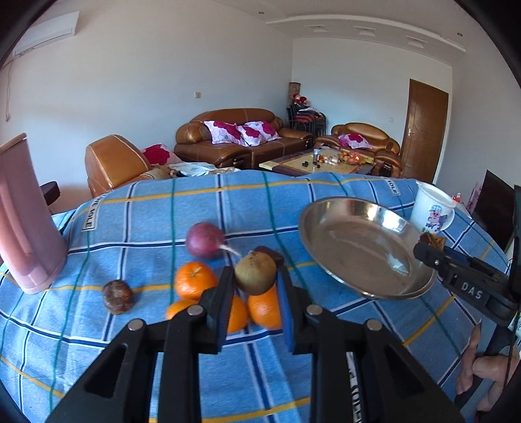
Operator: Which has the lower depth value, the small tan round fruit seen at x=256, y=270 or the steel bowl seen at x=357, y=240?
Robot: the small tan round fruit
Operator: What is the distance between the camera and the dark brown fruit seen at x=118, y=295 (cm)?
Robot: 17.1cm
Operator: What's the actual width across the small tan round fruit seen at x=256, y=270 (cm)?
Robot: 2.6cm
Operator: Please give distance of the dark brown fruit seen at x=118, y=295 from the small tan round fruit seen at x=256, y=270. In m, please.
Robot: 0.172m
